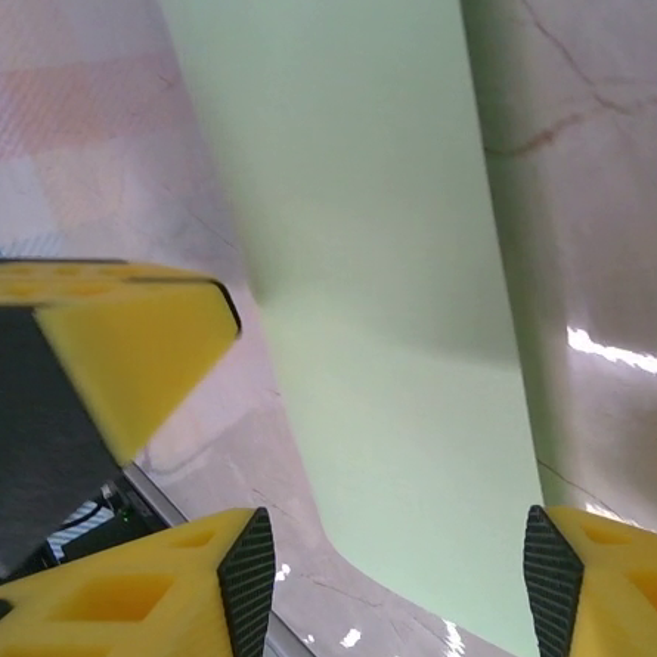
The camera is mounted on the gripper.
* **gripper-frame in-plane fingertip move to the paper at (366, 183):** left: 1 cm; up: 4 cm
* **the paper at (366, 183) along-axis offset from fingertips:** 5 cm
